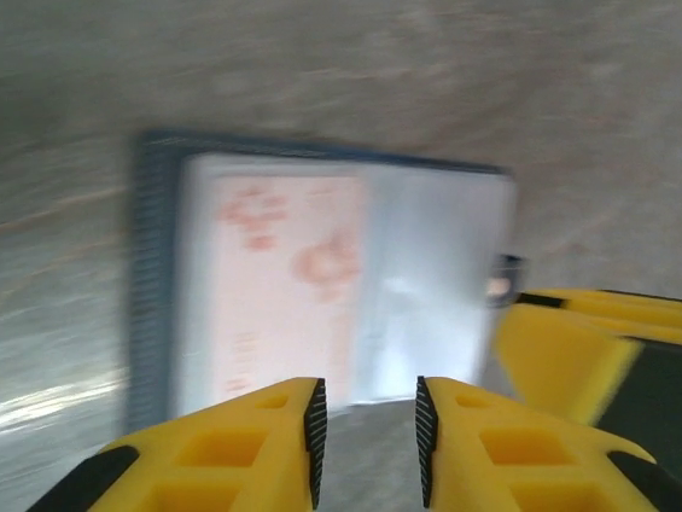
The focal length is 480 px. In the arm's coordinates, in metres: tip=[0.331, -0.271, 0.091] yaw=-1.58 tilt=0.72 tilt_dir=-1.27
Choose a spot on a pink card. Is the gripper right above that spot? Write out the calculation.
Pink card: at (287, 283)
Where the gripper would land: (232, 298)
Error right in the image ≈ 0.019 m
Error up in the image ≈ 0.000 m
Image right, in the arm's axes = (cos(yaw), sin(yaw)) = (cos(-1.58), sin(-1.58)) = (-0.009, -1.000)
Image up, in the arm's axes = (-sin(yaw), cos(yaw)) = (1.000, -0.009)
Move = error right × image right + error up × image up = 0.019 × (-0.009, -1.000) + 0.000 × (1.000, -0.009) = (0.000, -0.019) m
Goal = tip + move = (0.331, -0.271) + (0.000, -0.019) = (0.331, -0.290) m
Length of the move = √(0.000² + (-0.019)²) = 0.019 m
Lined up (within 0.02 m)? 0.019 < 0.02, so yes
